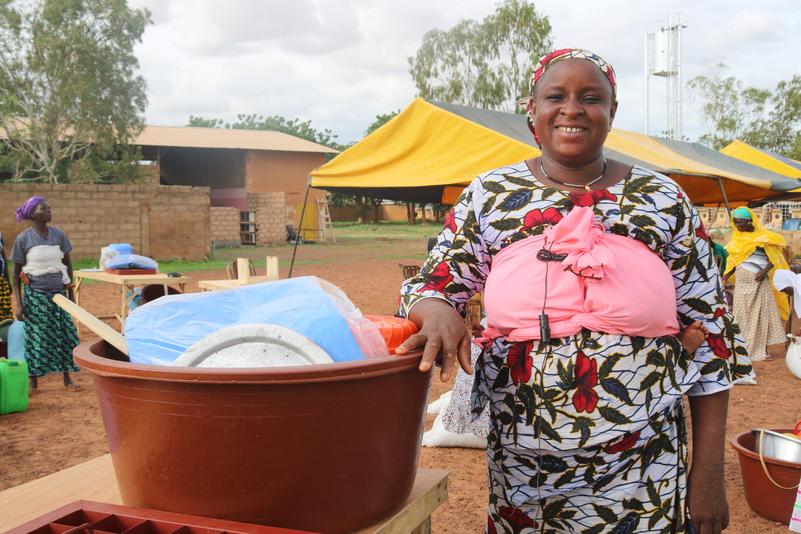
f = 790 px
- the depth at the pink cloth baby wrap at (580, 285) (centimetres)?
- 164.0 cm
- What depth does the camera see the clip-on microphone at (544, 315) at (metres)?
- 1.647 m
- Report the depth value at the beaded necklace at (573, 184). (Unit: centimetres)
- 180.5 cm
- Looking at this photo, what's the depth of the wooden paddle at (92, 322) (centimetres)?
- 164.3 cm
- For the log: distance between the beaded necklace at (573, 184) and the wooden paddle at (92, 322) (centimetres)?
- 108.8 cm
